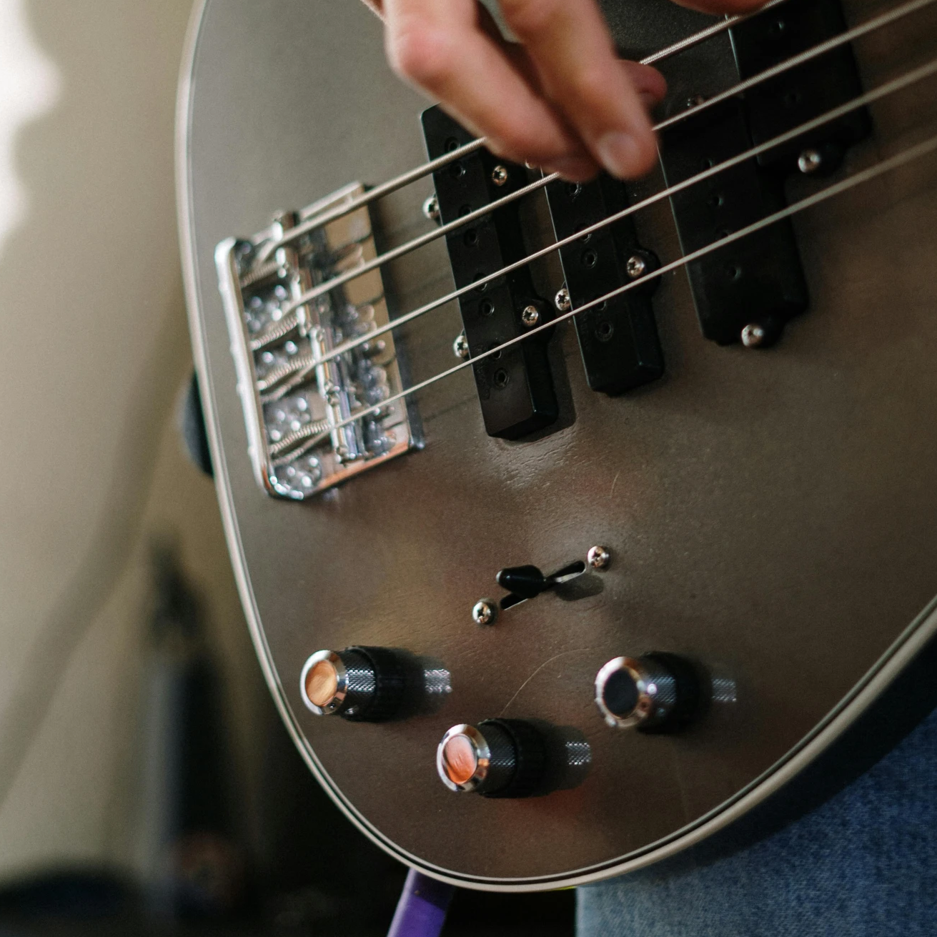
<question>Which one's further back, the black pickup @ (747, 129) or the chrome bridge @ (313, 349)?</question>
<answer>the chrome bridge</answer>
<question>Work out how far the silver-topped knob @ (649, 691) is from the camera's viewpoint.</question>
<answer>about 35.9 cm</answer>
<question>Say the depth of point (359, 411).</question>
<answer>about 47.0 cm</answer>
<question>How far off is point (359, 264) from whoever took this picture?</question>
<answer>about 48.0 cm</answer>
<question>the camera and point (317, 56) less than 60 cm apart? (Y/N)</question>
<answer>Y</answer>
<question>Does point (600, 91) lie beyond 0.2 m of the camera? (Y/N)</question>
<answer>Y</answer>
